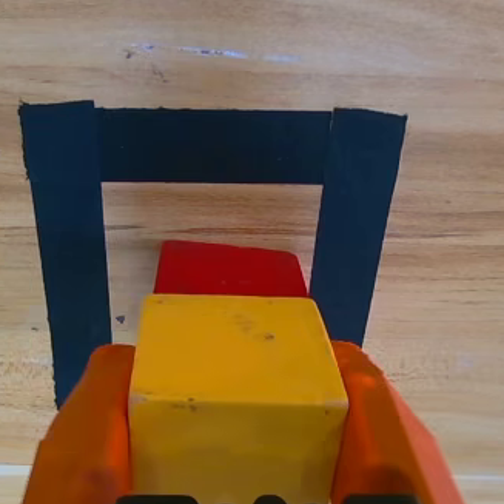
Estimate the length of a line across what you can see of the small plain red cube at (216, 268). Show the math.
Real size ≈ 4.1 cm
Edge pixels: (159, 267), (301, 270)
Size in pixels = √((301 − 159)² + (270 − 267)²) = 142 px
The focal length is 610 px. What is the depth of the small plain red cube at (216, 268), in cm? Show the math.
Distance from the camera = focal length × real size ÷ size in pixels = 610 × 4.1 ÷ 142 = 17.6 cm
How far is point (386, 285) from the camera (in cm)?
18.5
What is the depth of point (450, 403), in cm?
20.9
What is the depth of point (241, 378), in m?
0.12
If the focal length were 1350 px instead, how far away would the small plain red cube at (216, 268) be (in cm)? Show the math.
Distance from the camera = focal length × real size ÷ size in pixels = 1350 × 4.1 ÷ 142 = 39.0 cm
